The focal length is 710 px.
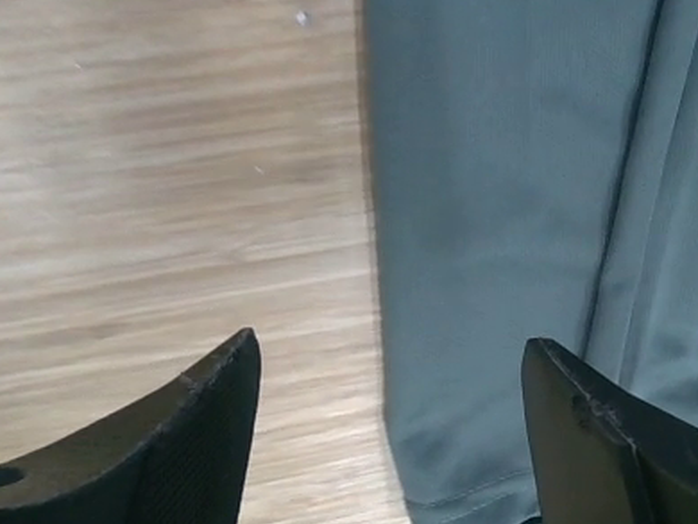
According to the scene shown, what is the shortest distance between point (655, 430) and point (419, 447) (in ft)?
0.55

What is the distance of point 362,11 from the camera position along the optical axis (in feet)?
0.63

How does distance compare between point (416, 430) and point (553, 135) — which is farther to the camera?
point (416, 430)

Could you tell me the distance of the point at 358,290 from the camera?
0.736 ft

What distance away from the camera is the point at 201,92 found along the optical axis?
0.20 meters

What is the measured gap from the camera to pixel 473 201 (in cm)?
21.6

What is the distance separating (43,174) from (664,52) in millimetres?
182

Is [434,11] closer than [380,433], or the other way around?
[434,11]

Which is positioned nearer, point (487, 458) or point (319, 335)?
point (319, 335)

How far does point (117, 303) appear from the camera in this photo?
217mm

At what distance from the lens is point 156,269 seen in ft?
0.70

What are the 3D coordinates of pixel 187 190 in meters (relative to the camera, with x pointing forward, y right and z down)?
(0.205, -0.046, -0.020)

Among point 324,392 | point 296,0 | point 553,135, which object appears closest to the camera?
point 296,0

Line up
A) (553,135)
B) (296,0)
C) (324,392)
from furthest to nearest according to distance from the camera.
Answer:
(324,392) → (553,135) → (296,0)

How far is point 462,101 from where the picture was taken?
204 mm

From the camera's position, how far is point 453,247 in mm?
222

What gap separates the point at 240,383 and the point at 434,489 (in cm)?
14.9

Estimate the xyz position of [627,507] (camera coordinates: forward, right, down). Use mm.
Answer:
(80, 33, 29)

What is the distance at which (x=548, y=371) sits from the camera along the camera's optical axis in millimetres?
124

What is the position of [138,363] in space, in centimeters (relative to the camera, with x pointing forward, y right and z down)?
(22.6, -6.5, 3.2)

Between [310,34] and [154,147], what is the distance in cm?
5.3

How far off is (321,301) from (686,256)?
4.96 inches
